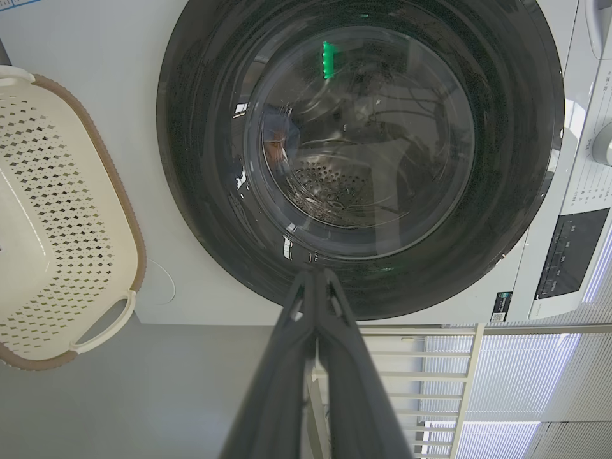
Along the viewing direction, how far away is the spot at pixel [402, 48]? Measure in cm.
Roughly 33.1 centimeters from the viewpoint.
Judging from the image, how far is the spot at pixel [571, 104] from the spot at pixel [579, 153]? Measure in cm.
The distance is about 6.0 centimeters.
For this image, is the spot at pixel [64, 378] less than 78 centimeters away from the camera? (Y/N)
Y
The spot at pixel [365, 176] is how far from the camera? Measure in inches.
I'd say 16.8 inches.
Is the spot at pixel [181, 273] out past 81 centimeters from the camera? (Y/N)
N
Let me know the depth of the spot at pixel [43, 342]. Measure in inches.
13.8 inches, roughly.
